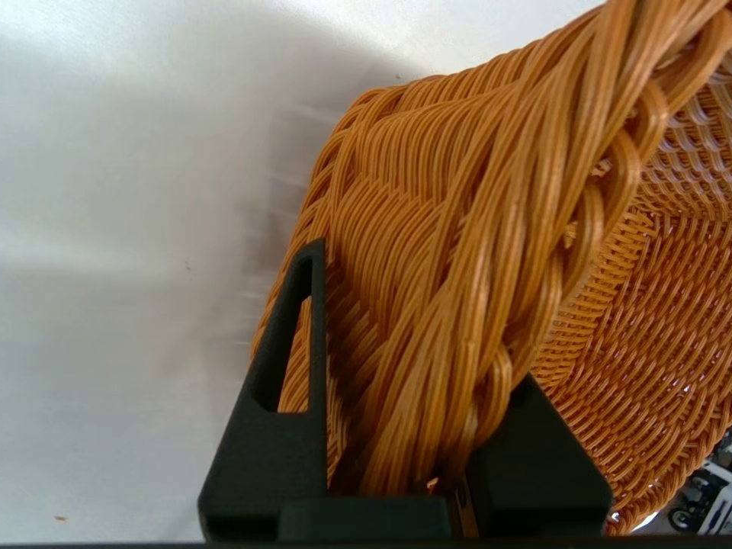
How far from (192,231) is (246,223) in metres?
0.017

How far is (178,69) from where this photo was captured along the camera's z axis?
12.4 centimetres

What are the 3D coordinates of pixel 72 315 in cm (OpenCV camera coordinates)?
(-8.0, 1.1, 12.8)

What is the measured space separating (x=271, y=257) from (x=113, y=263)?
0.162 ft

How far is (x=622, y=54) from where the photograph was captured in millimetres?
62

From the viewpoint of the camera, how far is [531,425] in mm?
76

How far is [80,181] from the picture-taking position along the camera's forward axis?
0.118 meters

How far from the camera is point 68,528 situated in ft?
0.492

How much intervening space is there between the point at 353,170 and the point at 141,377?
9.1 centimetres

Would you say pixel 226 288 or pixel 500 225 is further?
pixel 226 288

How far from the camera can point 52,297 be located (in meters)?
0.124

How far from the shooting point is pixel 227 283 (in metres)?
0.156

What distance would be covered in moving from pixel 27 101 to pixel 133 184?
0.096 ft

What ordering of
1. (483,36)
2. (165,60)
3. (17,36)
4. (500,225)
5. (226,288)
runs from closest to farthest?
1. (500,225)
2. (17,36)
3. (165,60)
4. (226,288)
5. (483,36)

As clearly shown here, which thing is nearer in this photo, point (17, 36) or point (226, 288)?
point (17, 36)

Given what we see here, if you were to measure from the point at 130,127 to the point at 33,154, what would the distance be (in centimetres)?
2.3

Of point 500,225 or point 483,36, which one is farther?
point 483,36

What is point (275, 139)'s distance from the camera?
148mm

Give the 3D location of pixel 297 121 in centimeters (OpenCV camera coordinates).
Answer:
(-2.1, -4.7, 15.1)

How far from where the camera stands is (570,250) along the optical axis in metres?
0.068

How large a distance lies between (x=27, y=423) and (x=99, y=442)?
23 millimetres

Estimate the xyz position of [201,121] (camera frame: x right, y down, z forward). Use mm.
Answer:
(-45, -42, 132)

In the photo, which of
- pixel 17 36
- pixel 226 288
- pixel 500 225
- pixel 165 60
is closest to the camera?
pixel 500 225
